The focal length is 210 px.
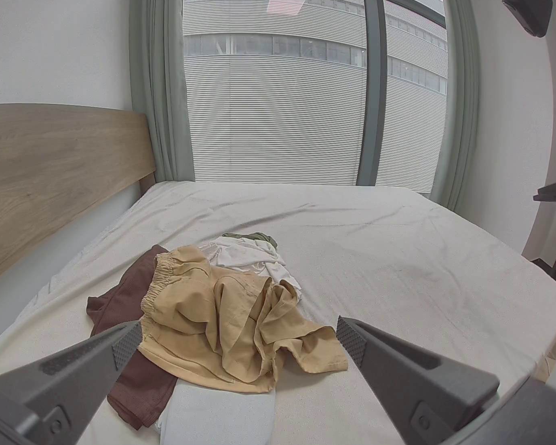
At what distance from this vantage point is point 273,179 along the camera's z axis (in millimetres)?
1551

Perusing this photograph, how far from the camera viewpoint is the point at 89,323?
0.290m

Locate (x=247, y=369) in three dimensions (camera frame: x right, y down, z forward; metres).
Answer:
(-0.039, 0.240, 0.299)

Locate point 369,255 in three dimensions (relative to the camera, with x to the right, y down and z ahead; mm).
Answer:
(301, 107, 673)

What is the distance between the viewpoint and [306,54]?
4.100ft

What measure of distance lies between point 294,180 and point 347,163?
46.7cm

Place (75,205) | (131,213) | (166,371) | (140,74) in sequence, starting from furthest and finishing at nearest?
(140,74) → (131,213) → (75,205) → (166,371)

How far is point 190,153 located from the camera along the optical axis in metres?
1.255

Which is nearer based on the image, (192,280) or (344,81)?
(192,280)

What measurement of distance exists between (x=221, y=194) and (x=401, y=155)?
1486 mm

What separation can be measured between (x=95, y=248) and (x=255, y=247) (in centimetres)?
51.4

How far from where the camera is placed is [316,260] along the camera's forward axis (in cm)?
62.6

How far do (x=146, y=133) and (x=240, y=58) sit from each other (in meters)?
0.807

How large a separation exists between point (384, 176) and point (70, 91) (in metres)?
2.034

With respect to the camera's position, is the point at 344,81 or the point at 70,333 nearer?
the point at 70,333

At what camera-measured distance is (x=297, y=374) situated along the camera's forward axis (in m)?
0.312

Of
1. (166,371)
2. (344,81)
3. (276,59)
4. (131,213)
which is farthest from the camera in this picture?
(344,81)

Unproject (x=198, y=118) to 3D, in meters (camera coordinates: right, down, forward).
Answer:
(-0.524, -0.719, 1.268)

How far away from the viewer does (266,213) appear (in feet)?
2.993

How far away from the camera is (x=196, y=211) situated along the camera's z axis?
2.816ft

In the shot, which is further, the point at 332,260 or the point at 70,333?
the point at 332,260

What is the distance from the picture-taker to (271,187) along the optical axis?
1304 millimetres

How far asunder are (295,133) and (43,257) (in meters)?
1.556
